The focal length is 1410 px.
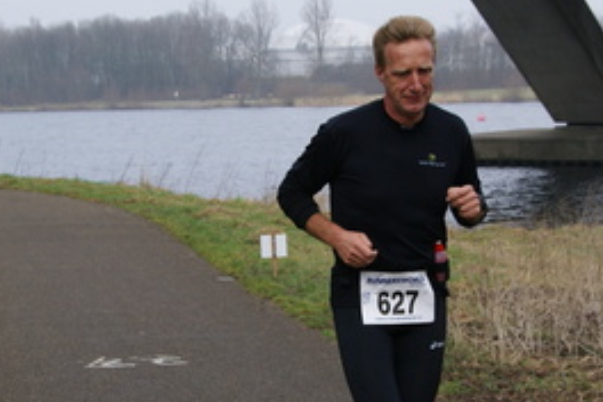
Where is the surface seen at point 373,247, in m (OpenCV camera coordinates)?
(0.27, 0.17, 5.22)

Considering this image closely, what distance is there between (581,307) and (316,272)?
438 cm

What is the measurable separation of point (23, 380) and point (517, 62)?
41681 millimetres

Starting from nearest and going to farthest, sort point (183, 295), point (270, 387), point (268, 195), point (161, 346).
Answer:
point (270, 387)
point (161, 346)
point (183, 295)
point (268, 195)

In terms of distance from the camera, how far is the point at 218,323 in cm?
1196

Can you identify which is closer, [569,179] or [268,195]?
[268,195]

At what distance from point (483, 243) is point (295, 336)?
27.5ft

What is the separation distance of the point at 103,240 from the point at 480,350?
31.7ft

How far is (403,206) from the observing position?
5267 mm

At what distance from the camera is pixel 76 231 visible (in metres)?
20.2

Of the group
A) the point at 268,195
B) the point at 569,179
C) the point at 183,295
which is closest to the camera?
the point at 183,295

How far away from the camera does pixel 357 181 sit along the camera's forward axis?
17.3 feet

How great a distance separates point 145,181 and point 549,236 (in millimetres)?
13833

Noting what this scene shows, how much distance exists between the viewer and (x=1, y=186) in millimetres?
31724

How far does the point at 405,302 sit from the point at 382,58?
910mm

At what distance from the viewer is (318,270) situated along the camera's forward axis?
15.0m

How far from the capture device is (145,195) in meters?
26.5

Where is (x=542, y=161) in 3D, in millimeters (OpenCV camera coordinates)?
(8101, -1339, 47555)

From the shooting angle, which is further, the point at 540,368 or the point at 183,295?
the point at 183,295

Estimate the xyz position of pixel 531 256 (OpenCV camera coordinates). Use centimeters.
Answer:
(246, 60, 1516)

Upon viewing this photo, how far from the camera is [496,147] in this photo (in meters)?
48.8

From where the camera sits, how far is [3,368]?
9.95 m
